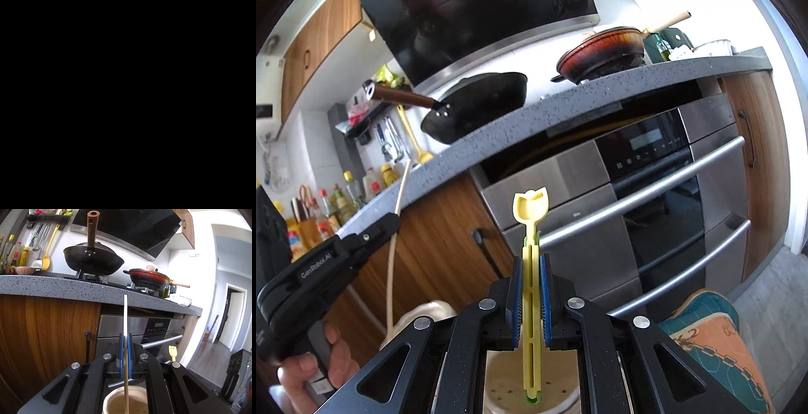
What is the distance between the camera and the black wok @ (92, 258)? -> 384 mm.
From where this photo was taken, how far away is the spot at pixel (202, 302)? -> 845 mm.
Compared to the grey speckled kitchen worktop @ (43, 286), how much farther from the lens is the spot at pixel (75, 337)? -> 101 mm.
Of the red pan @ (149, 278) and the spot at pixel (172, 368), which one is farther from the camera? -> The red pan @ (149, 278).
Estimate the true distance between the black wok @ (92, 258) and the spot at pixel (187, 314). -> 641 mm.
Nearer to camera: the spot at pixel (119, 295), or the spot at pixel (203, 332)? -> The spot at pixel (119, 295).
Between the grey speckled kitchen worktop @ (43, 286) and the red pan @ (149, 278), how far is it? -> 604 mm.
Tell me how far into the scene the spot at pixel (92, 350) sits, measured from the camera. -> 304 mm.
